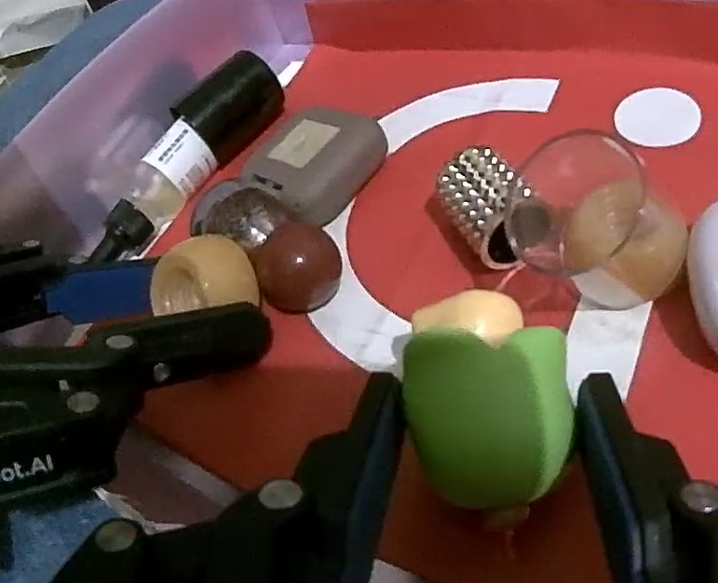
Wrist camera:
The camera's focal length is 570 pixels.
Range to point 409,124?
22.3 centimeters.
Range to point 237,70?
23.7 centimeters.
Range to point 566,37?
20.6 centimeters.
